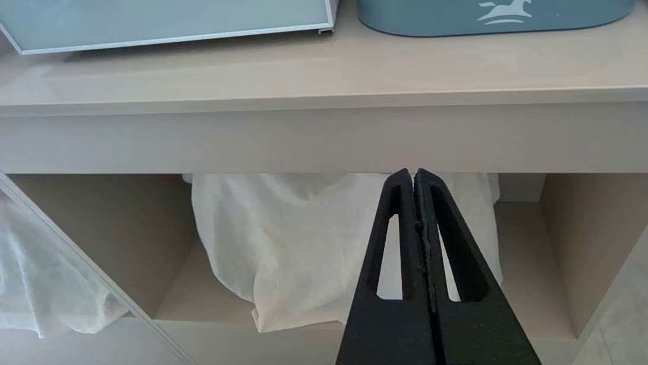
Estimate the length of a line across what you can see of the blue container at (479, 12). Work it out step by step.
True size ≈ 30.4 cm
Edges: (358, 12), (631, 12)
Size in the image = 631 − 358 = 273 px
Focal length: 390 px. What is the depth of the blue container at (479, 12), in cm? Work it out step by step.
Depth = focal length × true size ÷ size in the image = 390 × 30.4 ÷ 273 = 43.4 cm
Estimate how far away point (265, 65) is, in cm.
41.4
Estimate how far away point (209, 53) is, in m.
0.450
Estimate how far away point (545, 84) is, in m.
0.340
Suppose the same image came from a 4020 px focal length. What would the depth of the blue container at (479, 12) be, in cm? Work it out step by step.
Depth = focal length × true size ÷ size in the image = 4020 × 30.4 ÷ 273 = 447.6 cm
